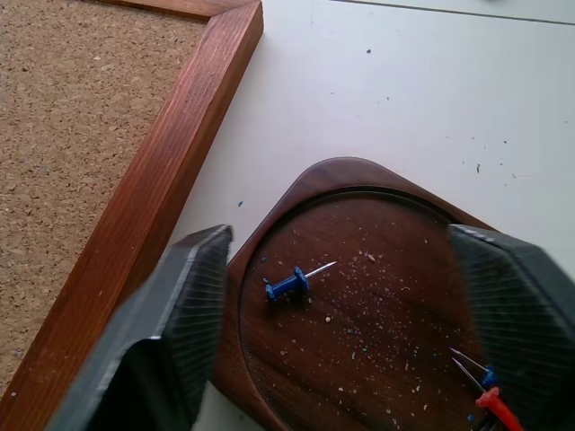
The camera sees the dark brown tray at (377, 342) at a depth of 11.2 centimeters.
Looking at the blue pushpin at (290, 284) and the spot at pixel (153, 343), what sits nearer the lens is the spot at pixel (153, 343).
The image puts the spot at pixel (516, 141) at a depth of 14.1 centimeters.
